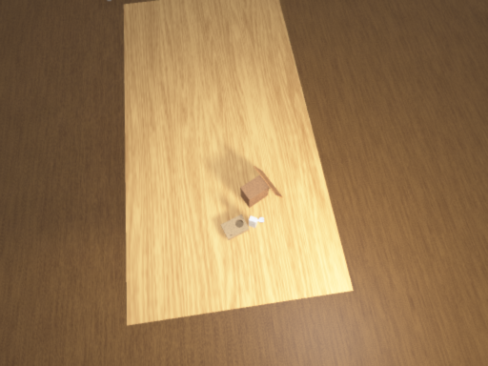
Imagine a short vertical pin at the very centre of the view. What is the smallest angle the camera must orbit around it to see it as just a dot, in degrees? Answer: 21°.
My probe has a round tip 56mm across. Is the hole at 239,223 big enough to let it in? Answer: No.
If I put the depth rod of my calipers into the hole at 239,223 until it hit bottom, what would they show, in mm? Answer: 26mm.
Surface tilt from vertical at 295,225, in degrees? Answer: 90°.
